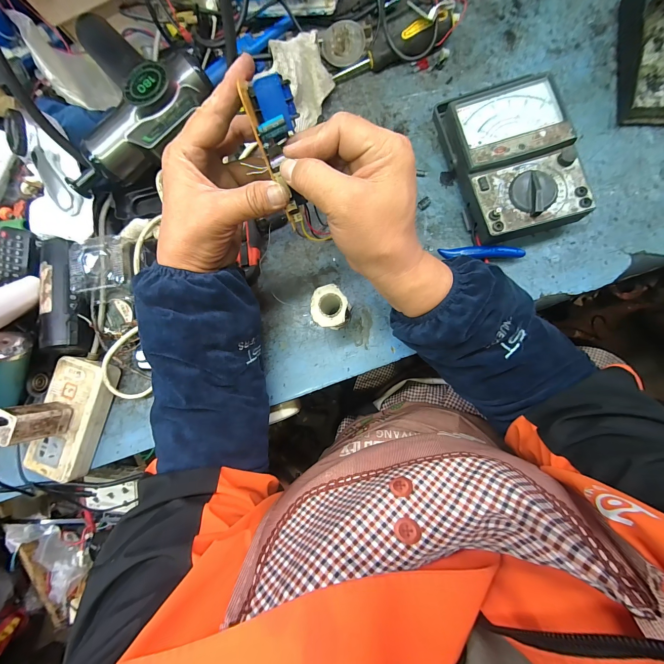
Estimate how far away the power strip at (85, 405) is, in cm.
37.2
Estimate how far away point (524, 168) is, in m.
0.302
